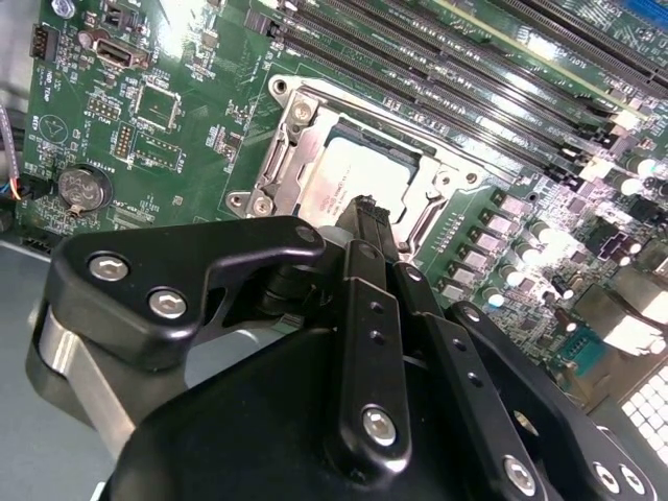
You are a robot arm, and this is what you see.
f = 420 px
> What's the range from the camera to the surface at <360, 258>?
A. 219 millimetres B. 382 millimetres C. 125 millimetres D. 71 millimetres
C
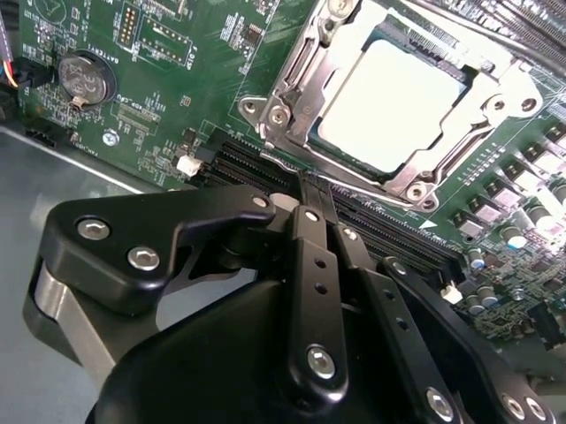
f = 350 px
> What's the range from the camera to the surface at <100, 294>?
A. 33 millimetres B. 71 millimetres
B
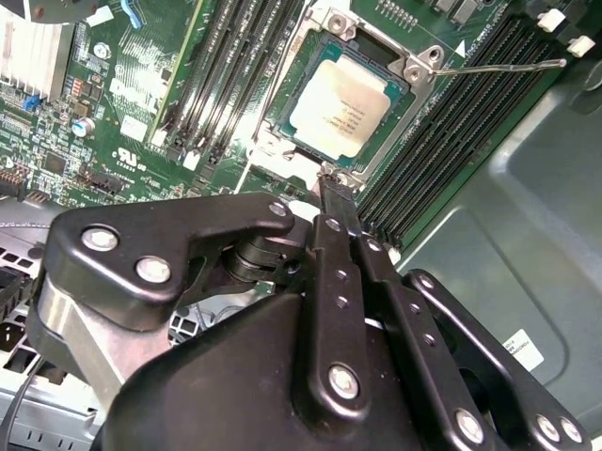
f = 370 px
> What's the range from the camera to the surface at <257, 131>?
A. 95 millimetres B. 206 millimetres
B
